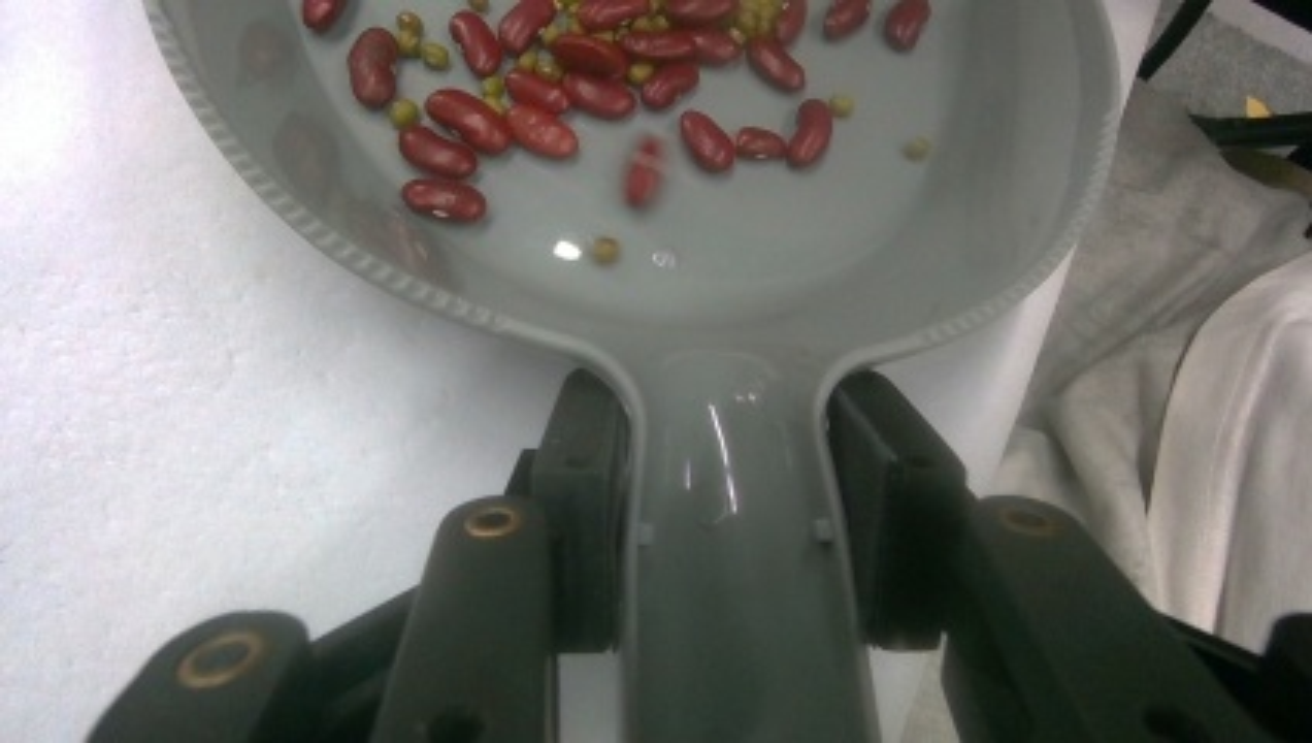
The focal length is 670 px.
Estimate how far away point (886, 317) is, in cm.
10.5
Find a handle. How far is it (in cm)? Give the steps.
Pixel: (744, 654)
Endpoints: (626, 547), (843, 547)
Span in pixels = 843 - 626 = 217 px
Physical span ~ 2.6 cm
Depth = focal length * physical span / span in pixels = 670 * 2.6 / 217 = 8.0 cm
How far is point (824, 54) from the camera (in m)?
0.150
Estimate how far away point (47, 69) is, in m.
0.123
